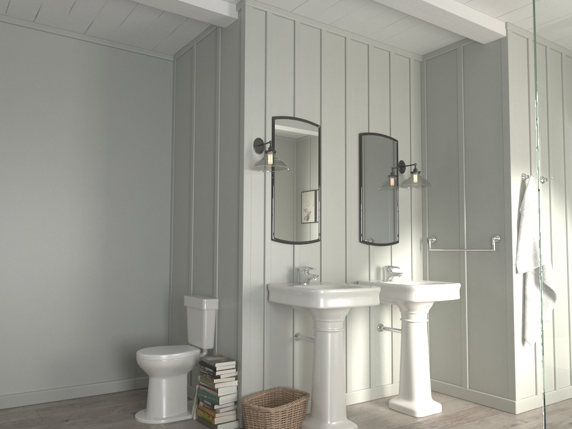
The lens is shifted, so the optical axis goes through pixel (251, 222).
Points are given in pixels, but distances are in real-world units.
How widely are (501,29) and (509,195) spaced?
1197 mm

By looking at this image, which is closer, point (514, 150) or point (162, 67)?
point (514, 150)

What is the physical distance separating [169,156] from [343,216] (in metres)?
1.57

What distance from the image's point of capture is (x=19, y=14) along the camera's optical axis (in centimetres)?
352

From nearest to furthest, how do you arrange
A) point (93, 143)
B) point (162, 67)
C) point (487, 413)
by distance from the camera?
1. point (487, 413)
2. point (93, 143)
3. point (162, 67)

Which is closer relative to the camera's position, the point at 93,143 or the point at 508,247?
the point at 508,247

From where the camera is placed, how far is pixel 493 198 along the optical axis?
3623 mm

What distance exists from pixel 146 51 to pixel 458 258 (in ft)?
9.93

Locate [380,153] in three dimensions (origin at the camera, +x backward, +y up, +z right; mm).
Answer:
(-3869, 536, 1013)

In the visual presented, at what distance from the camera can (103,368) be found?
3.82m

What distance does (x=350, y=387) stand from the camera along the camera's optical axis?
142 inches

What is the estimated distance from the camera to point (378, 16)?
3.50 metres

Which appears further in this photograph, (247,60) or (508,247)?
(508,247)

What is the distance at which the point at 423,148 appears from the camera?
415 centimetres

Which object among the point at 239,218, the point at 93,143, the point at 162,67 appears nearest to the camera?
the point at 239,218

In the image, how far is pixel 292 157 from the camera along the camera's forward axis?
11.1 ft

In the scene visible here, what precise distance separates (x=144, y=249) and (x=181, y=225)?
1.22 ft

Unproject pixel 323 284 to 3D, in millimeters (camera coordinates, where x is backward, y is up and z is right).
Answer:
(-3369, -422, 489)

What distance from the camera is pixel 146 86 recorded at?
4.11 metres

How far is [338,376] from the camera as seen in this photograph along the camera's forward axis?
3015 mm

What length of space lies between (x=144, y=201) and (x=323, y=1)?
6.64ft

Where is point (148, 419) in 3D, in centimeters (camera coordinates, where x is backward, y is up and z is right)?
(-319, -127, -66)

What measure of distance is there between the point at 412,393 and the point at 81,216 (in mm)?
2731
